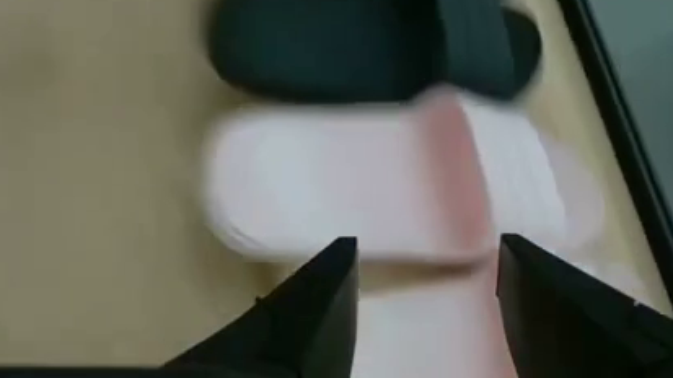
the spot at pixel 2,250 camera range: 27.5 centimetres.
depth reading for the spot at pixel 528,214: 26.6 centimetres.
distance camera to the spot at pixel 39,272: 27.8 centimetres.
